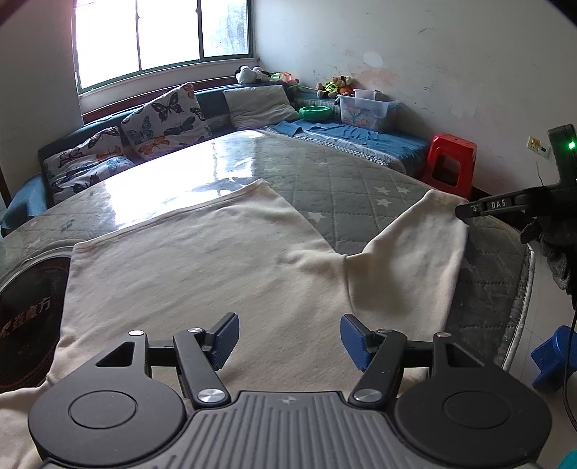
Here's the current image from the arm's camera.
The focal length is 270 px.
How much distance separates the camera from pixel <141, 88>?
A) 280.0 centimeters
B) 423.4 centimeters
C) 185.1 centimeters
C
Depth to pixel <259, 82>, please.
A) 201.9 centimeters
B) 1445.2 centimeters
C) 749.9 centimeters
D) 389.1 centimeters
A
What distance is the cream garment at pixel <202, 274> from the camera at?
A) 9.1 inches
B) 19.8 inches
A
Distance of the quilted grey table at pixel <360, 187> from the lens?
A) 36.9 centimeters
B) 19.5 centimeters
A
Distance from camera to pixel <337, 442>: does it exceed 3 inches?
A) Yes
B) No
B
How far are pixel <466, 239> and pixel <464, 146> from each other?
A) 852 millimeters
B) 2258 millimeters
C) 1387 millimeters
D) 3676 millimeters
C
